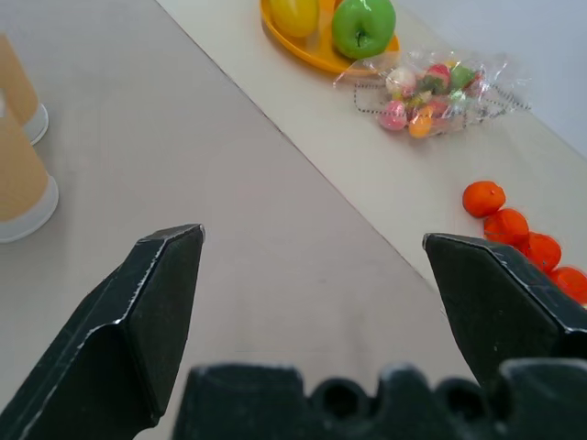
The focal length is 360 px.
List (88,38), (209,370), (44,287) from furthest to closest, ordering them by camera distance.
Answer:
(88,38)
(44,287)
(209,370)

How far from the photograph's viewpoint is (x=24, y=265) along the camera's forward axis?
239 millimetres

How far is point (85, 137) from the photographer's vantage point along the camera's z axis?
0.990 feet

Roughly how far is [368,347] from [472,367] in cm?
21.2

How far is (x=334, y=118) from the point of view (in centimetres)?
41.1

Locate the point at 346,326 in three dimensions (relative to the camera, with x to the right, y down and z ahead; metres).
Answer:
(0.044, 0.084, 0.283)

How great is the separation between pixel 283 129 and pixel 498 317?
0.33 metres

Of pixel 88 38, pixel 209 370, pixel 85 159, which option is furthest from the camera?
pixel 88 38

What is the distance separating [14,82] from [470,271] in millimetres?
301

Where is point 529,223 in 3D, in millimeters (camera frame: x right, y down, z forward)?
(278, 5, 415)

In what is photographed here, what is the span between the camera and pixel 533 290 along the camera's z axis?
0.207ft

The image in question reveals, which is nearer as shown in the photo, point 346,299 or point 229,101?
point 346,299

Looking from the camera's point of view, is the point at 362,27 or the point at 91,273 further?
the point at 362,27

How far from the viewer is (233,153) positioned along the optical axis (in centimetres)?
34.1

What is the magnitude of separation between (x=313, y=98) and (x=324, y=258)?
8.03 inches

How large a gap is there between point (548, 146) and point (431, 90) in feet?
0.75

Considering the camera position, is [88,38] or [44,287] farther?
[88,38]

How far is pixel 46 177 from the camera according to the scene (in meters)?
0.26

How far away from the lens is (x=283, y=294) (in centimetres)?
28.3

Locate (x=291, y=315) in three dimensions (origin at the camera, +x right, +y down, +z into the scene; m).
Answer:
(0.001, 0.074, 0.276)

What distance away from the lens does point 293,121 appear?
0.39 meters

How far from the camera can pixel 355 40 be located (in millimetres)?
421

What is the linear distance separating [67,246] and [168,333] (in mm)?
225
